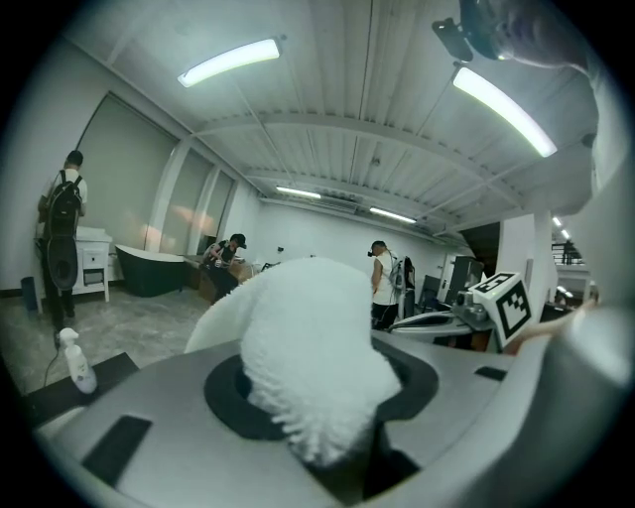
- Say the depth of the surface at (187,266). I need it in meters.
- 2.099 m
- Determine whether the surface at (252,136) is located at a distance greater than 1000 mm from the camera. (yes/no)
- Yes
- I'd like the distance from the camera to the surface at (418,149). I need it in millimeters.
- 1346 mm
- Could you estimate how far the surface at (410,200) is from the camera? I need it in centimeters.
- 293.2 cm
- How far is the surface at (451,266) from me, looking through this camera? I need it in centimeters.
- 391.2 cm
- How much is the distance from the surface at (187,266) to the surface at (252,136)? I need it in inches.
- 100.2 in
